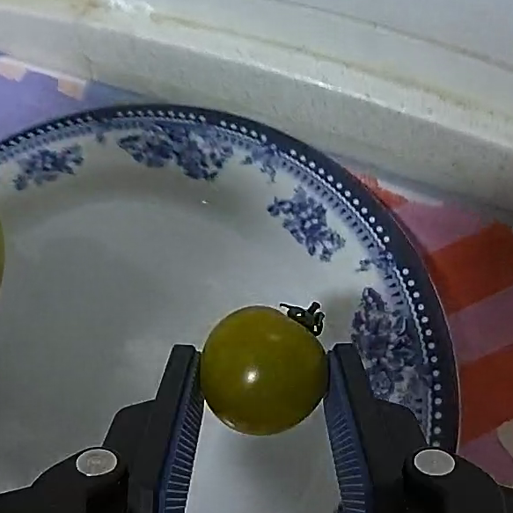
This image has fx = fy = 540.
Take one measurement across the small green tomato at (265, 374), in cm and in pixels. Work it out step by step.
Physical size ≈ 2.8 cm
Edges: (262, 305), (268, 435)
Size in the image = √((268 − 262)² + (435 − 305)²) = 130 px
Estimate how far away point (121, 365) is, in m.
0.165
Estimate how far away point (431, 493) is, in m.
0.069
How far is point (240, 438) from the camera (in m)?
0.150
